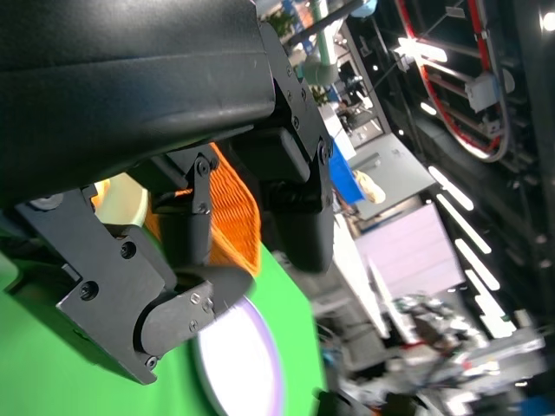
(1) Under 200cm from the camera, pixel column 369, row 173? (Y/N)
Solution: Y
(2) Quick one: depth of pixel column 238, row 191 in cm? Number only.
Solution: 60
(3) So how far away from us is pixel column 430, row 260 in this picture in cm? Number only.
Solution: 429
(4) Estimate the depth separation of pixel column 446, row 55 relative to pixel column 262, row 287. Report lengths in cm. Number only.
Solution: 310
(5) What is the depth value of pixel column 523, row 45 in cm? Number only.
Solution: 275
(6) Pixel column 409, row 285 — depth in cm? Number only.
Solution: 440
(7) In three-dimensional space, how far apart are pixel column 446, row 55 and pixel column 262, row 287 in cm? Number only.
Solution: 407
